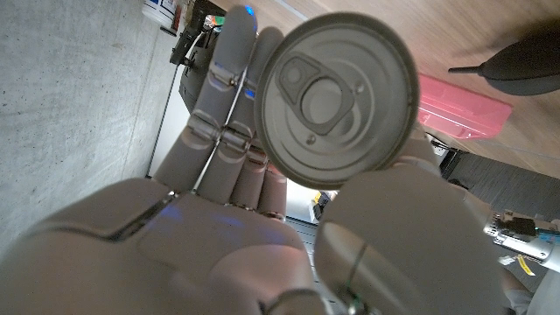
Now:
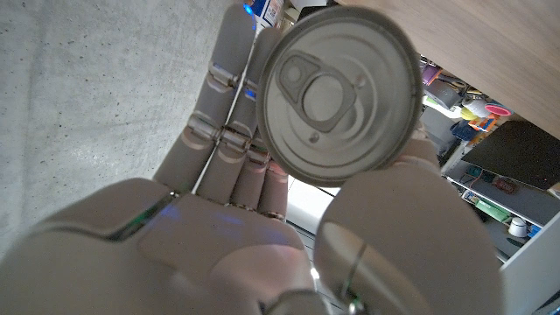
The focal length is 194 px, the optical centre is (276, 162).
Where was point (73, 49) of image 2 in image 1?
out of view
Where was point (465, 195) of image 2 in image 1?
hidden
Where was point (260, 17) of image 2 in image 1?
[158, 4]
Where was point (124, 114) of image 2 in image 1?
[14, 103]
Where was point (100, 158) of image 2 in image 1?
out of view
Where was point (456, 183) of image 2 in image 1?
hidden
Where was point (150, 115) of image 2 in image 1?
[48, 104]
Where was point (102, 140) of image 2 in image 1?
out of view
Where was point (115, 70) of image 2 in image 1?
out of view
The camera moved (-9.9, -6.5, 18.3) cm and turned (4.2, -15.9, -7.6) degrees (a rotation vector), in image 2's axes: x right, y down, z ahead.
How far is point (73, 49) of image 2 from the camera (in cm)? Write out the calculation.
Match in image 1: out of view, so can't triangulate
Estimated depth ≈ 38.4 cm
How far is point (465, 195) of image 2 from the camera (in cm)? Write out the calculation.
Match in image 1: hidden, so can't triangulate
Estimated depth ≈ 182.2 cm
